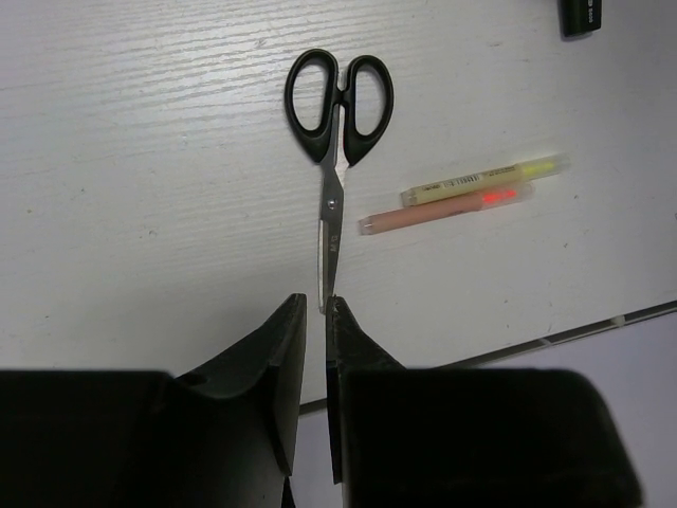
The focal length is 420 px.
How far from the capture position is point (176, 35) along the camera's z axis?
0.222 meters

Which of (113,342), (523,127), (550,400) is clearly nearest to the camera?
(550,400)

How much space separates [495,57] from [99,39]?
9.05 inches

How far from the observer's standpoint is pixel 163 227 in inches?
9.46

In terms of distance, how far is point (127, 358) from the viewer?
0.251 metres

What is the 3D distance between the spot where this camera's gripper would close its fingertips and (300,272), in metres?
0.114

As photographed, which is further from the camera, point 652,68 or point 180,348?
point 652,68

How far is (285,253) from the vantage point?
0.258m

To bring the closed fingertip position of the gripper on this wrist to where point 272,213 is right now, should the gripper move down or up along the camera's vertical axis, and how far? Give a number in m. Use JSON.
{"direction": "up", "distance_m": 0.044}

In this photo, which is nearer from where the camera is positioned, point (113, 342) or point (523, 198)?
point (113, 342)

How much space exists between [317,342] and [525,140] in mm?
193

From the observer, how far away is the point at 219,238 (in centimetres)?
24.8

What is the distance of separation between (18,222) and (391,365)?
23.4 cm

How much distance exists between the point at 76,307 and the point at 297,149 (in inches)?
6.25

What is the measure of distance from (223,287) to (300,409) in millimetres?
100

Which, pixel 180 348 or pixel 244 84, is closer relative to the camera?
pixel 244 84

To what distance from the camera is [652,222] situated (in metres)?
0.311

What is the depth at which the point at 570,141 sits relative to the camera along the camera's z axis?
283 mm

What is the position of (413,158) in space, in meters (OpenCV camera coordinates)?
(0.052, -0.063, 0.262)

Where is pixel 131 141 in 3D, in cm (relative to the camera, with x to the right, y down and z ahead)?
(-11.0, -6.4, 22.8)

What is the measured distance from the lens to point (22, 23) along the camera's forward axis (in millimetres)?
207

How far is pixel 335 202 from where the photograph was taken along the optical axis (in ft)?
0.837

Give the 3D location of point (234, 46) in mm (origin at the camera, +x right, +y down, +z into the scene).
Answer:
(-53, -117, 229)

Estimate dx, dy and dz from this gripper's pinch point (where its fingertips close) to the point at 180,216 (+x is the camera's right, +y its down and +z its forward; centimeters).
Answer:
(-8.2, -4.1, 9.2)

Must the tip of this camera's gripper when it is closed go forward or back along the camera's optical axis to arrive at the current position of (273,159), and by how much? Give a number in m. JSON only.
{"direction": "forward", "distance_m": 0.096}

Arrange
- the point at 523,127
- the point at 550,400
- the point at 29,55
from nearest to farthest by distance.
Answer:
the point at 550,400, the point at 29,55, the point at 523,127

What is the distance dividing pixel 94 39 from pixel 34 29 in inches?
1.09
